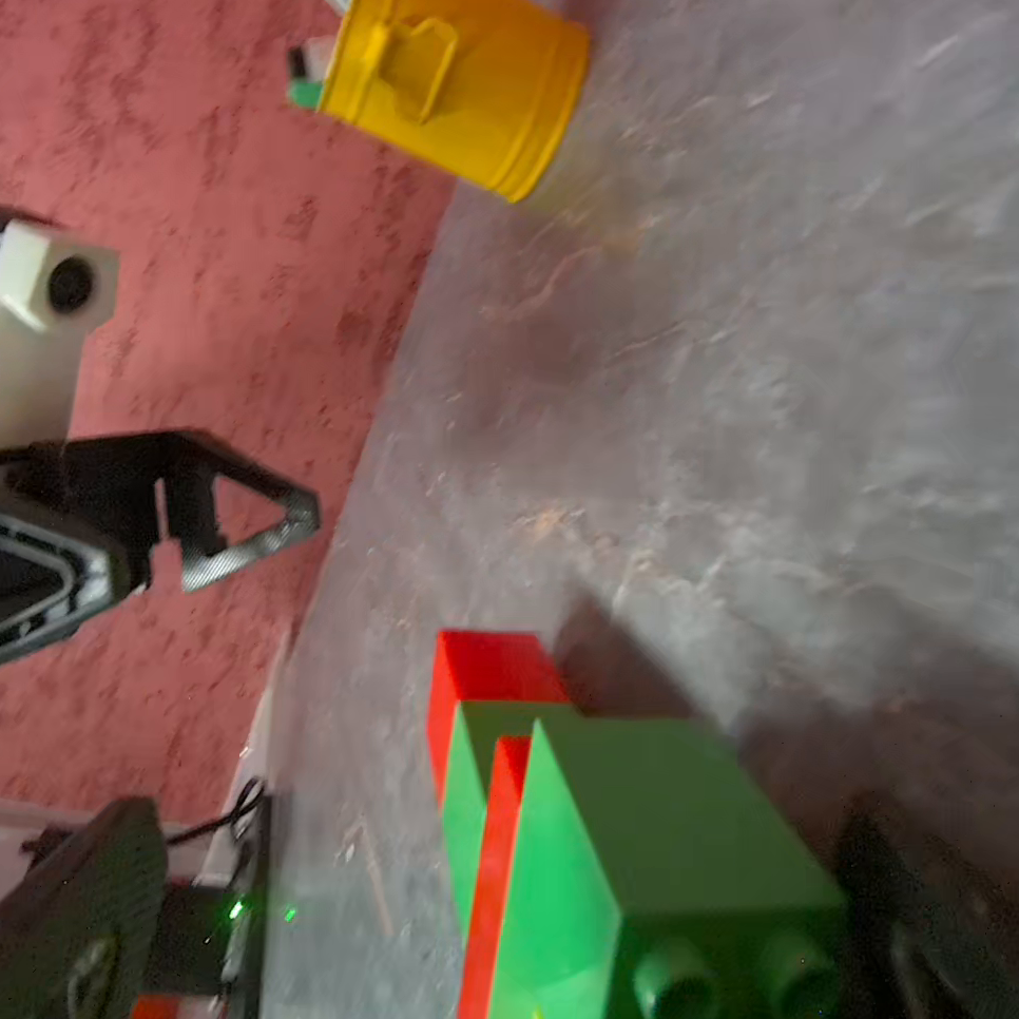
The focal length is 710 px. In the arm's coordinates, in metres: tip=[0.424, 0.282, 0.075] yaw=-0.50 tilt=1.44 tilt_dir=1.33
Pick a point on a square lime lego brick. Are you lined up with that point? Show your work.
Square lime lego brick: at (715, 948)
Going straight down, the gripper lands at: (569, 861)
Error right in the image ~ 0.014 m
Error up in the image ~ -0.012 m
Image right, in the arm's axes = (cos(yaw), sin(yaw)) = (cos(-0.50), sin(-0.50)) = (0.878, -0.479)
Image up, in the arm's axes = (-sin(yaw), cos(yaw)) = (0.479, 0.878)
Move = error right * image right + error up * image up = 0.014 * (0.878, -0.479) + (-0.012) * (0.479, 0.878) = (0.007, -0.017) m
New position = tip + move = (0.424, 0.282) + (0.007, -0.017) = (0.431, 0.265) m
Distance to move = sqrt(0.007**2 + (-0.017)**2) = 0.018 m
Lined up (within 0.02 m)? 0.018 < 0.02, so yes
